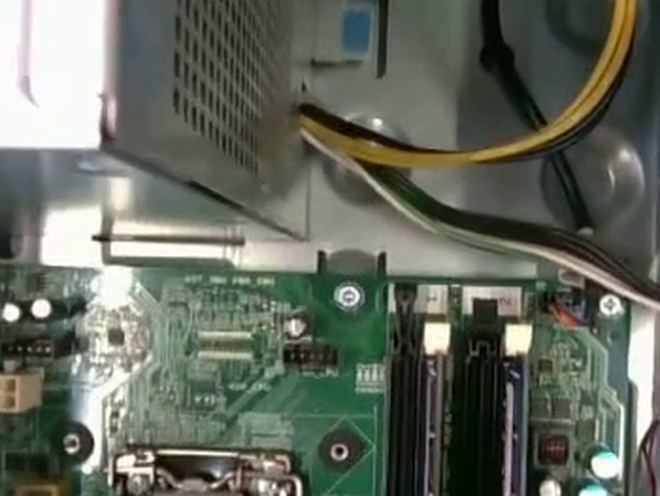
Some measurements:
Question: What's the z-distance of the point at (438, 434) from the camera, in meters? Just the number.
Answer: 0.200

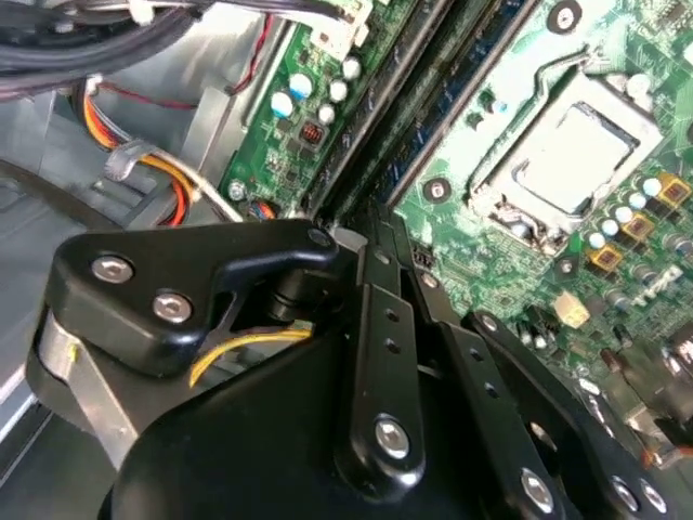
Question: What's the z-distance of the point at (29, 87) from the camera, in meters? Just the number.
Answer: 0.104

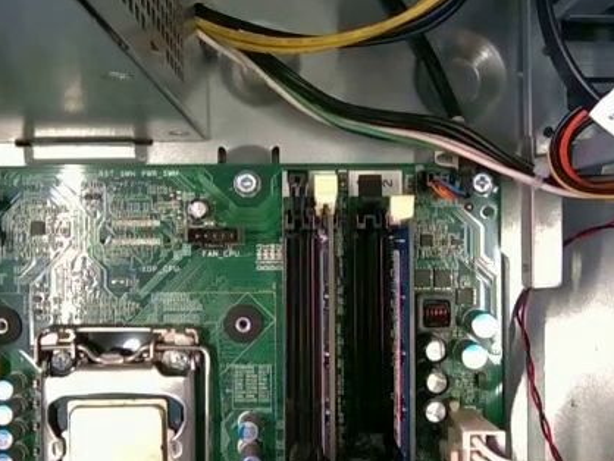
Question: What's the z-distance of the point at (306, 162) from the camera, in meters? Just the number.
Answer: 0.190

